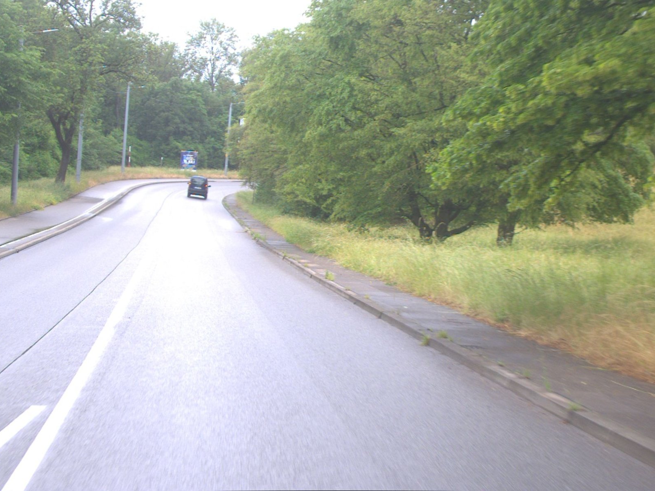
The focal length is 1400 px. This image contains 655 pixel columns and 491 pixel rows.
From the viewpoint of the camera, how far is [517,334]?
696 inches

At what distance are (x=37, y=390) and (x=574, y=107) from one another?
21.4 feet

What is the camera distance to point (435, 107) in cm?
4625

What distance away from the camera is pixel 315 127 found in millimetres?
48426

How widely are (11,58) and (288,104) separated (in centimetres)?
1590

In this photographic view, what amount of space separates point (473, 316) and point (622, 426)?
416 inches

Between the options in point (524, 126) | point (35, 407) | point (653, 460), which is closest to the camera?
point (653, 460)

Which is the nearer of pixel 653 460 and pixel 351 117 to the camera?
pixel 653 460

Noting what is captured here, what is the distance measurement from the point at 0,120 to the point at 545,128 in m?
45.9

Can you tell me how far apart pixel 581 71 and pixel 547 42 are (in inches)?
89.0

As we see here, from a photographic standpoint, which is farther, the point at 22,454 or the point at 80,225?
the point at 80,225

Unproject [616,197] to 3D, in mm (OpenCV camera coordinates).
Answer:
(9134, -1514, 44318)

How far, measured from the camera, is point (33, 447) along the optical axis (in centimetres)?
914

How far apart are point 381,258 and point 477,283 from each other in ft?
34.6

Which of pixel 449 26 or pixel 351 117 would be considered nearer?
pixel 449 26

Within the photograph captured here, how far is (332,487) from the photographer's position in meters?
8.01

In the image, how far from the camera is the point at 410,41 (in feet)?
160

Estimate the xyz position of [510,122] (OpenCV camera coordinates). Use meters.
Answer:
(1.97, -1.31, 15.10)

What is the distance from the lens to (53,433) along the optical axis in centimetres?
984

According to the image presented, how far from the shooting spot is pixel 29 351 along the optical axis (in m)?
15.1

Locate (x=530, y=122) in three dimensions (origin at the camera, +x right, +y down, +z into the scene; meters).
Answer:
(2.17, -1.31, 15.00)

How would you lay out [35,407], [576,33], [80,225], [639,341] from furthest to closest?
[80,225], [576,33], [639,341], [35,407]

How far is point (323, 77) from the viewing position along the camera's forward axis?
48.0 metres
